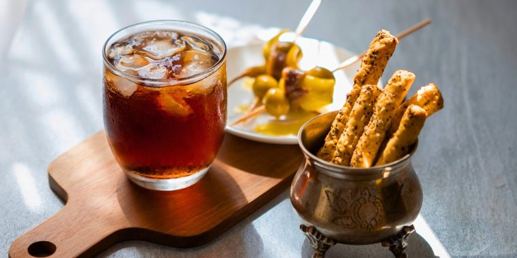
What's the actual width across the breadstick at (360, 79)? 1.1 centimetres
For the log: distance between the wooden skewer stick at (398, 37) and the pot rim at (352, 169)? 16.9 centimetres
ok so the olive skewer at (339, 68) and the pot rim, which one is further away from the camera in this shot the olive skewer
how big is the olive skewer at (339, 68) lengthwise 15.4 centimetres
